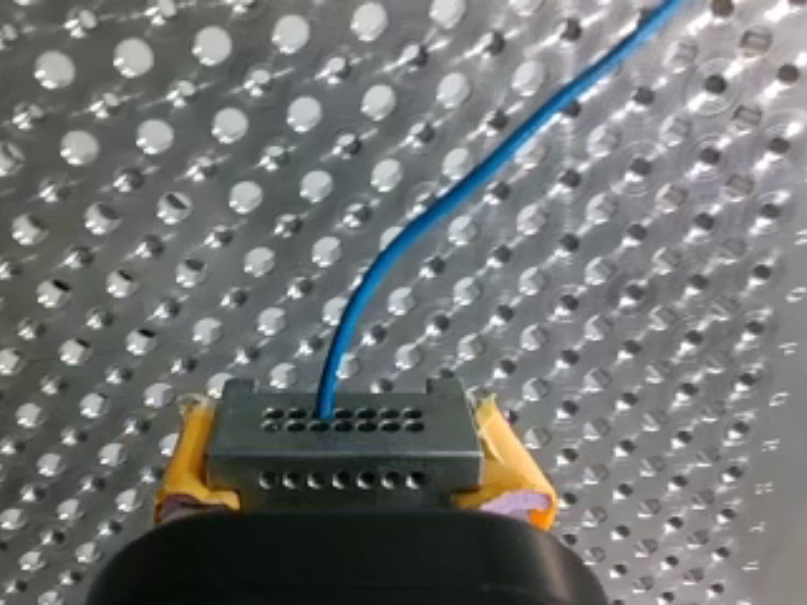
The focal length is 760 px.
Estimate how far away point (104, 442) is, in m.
0.25
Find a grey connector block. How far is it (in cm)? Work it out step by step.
Position in the image: (389, 457)
Edge pixels: (207, 446), (477, 443)
Size in pixels = sqrt((477 - 207)^2 + (446 - 443)^2) = 270 px
Physical size: about 4.0 cm
Depth = focal length * physical size / size in pixels = 760 * 4.0 / 270 = 11.3 cm
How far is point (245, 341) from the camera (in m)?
0.23
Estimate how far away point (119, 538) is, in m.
0.27
